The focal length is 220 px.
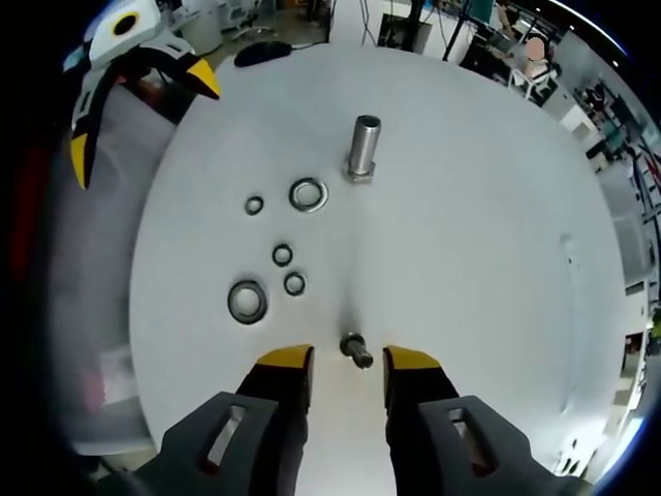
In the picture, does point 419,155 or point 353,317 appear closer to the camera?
point 353,317

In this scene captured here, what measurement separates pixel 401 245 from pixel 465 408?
143mm

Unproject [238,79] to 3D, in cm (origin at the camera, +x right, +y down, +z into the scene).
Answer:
(-16.7, -28.9, 25.2)

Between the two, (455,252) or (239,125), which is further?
(239,125)

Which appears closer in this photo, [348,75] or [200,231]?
[200,231]

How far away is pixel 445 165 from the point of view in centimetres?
21.0

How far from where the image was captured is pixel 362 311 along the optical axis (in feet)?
0.536

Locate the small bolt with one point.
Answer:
(355, 349)

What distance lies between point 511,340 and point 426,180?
0.627ft

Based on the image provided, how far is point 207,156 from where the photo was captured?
200mm

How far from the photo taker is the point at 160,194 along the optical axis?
18.6cm

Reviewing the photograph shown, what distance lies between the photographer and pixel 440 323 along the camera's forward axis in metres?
0.163

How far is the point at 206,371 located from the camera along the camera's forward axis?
141mm

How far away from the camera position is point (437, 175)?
205 millimetres

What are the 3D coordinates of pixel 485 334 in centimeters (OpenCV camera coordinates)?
(13.8, 7.7, 16.1)

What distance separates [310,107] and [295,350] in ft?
0.847

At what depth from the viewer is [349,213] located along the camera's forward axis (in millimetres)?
186

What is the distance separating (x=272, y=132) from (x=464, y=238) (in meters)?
0.229
